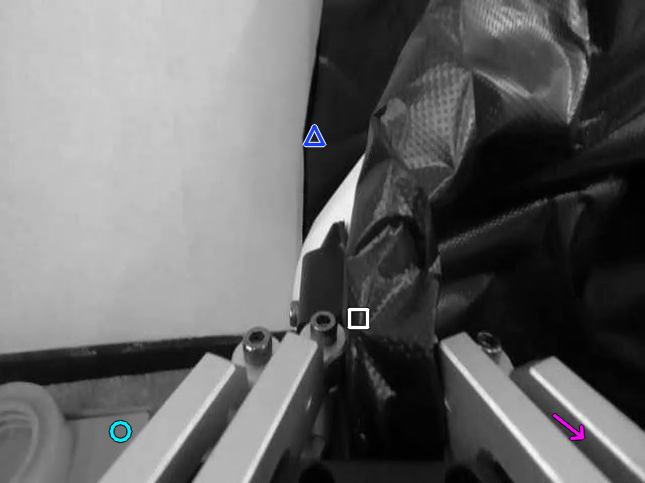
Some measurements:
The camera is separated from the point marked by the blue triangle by 29.6 cm.
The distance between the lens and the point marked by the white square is 8.6 cm.
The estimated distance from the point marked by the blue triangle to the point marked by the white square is 22.8 cm.
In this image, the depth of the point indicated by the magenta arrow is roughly 6.7 cm.
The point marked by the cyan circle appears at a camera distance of 38.7 cm.
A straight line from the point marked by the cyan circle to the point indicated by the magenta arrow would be 45.6 cm long.
